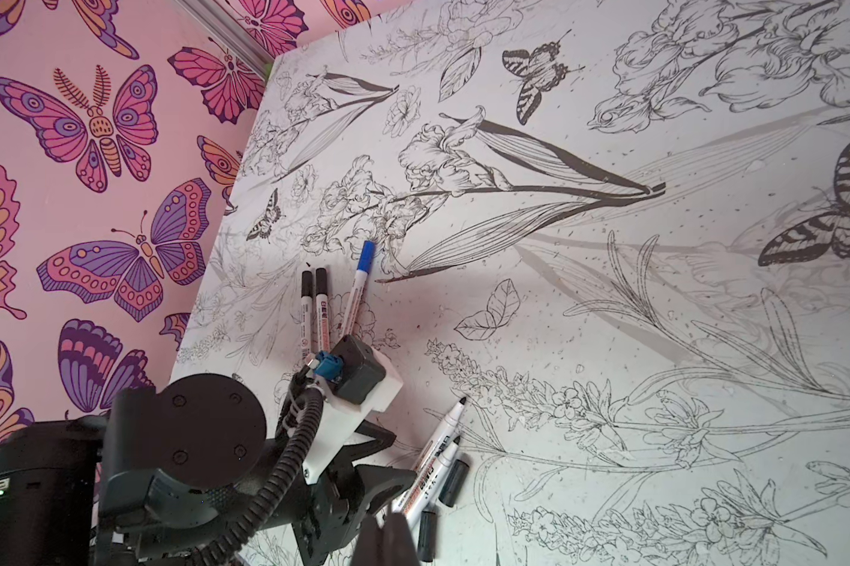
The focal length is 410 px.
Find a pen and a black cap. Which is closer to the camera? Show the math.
Pen: at (369, 246), depth ≈ 46.6 cm
Black cap: at (449, 491), depth ≈ 33.4 cm
Comparison: 33.4 < 46.6
Answer: black cap
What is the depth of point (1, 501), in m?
0.195
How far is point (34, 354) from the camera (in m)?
0.607
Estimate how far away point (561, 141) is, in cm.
36.8
